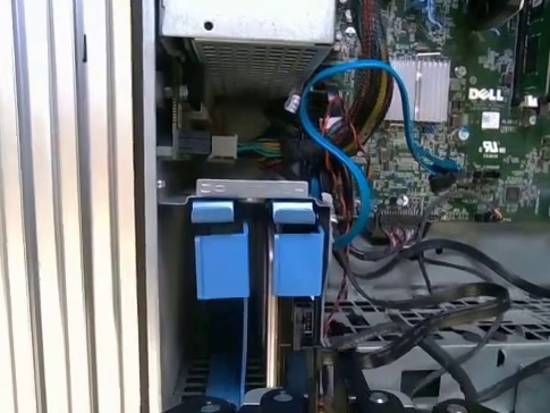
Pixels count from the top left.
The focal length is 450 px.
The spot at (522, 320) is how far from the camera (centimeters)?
30cm.
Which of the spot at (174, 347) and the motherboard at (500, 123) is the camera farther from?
The motherboard at (500, 123).
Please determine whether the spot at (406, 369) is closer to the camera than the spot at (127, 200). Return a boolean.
True
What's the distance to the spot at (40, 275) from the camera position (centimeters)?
33cm.
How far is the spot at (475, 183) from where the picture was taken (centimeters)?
33cm.
